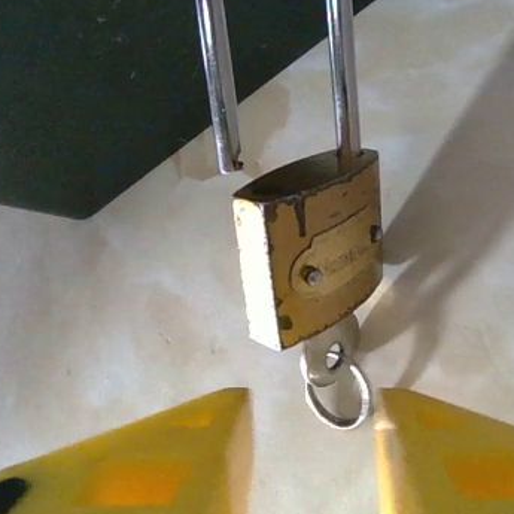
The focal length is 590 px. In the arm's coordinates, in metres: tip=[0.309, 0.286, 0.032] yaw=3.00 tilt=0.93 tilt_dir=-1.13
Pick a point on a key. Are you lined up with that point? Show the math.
Key: pixel (331, 373)
Spot straight below the gripper: (382, 410)
Error right in the picture ≈ -0.009 m
Error up in the picture ≈ 0.007 m
Picture right, in the arm's axes = (cos(yaw), sin(yaw)) = (cos(3.00), sin(3.00)) = (-0.990, 0.141)
Picture up, in the arm's axes = (-sin(yaw), cos(yaw)) = (-0.141, -0.990)
Move = error right · picture right + error up · picture up = -0.009 · (-0.990, 0.141) + 0.007 · (-0.141, -0.990) = (0.008, -0.008) m
Target = tip + move = (0.309, 0.286) + (0.008, -0.008) = (0.317, 0.278) m
Distance to move = √(0.008² + (-0.008)²) = 0.011 m
Lined up (within 0.02 m)? 0.011 < 0.02, so yes
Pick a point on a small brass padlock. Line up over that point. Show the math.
Small brass padlock: pixel (309, 258)
Spot straight below the gripper: (382, 410)
Error right in the picture ≈ 0.005 m (as if seen from straight overhead; perspective puts the point's pixel left of the landing spot)
Error up in the picture ≈ 0.024 m
Picture right, in the arm's axes = (cos(yaw), sin(yaw)) = (cos(3.00), sin(3.00)) = (-0.990, 0.141)
Picture up, in the arm's axes = (-sin(yaw), cos(yaw)) = (-0.141, -0.990)
Move = error right · picture right + error up · picture up = 0.005 · (-0.990, 0.141) + 0.024 · (-0.141, -0.990) = (-0.008, -0.023) m
Target = tip + move = (0.309, 0.286) + (-0.008, -0.023) = (0.301, 0.263) m
Distance to move = √((-0.008)² + (-0.023)²) = 0.024 m
Lined up before moving (within 0.02 m)? 0.024 ≥ 0.02, so no
